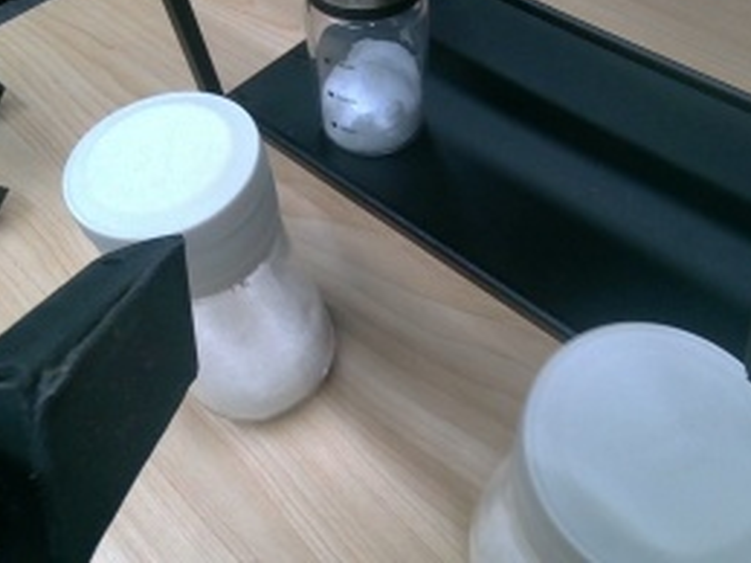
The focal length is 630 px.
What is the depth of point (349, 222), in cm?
33.0
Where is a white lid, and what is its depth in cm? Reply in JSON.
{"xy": [166, 175], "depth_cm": 17.2}
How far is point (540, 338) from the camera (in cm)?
28.8
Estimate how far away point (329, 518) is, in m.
0.246
